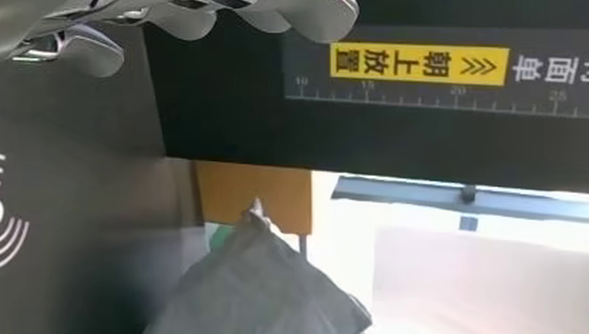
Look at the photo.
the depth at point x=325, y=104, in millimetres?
378 mm.
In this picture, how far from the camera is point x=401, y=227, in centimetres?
289.3 cm.
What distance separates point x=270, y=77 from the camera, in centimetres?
37.8 cm.
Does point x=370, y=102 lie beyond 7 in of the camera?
Yes.
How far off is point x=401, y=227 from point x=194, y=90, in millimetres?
2573 mm.
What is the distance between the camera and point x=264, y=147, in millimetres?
406 mm.
